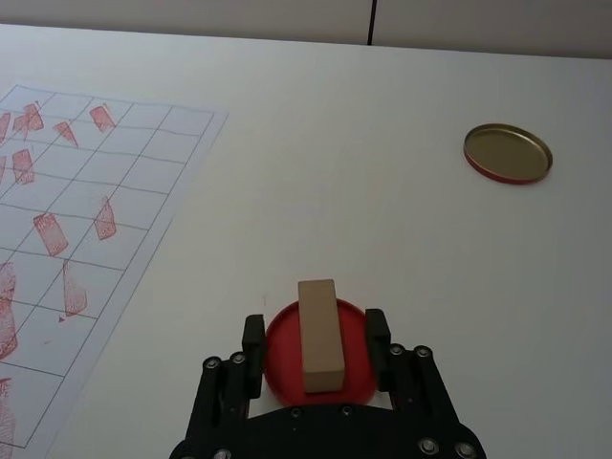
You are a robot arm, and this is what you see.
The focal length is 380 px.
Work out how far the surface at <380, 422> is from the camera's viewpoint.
10.7 cm
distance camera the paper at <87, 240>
24.9 cm
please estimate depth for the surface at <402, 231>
25.7 cm
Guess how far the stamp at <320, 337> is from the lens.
17.3 cm
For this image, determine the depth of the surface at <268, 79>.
35.4 cm
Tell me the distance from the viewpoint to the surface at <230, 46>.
38.7 cm
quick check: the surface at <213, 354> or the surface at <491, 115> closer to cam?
the surface at <213, 354>
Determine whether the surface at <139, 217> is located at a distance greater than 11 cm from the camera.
yes
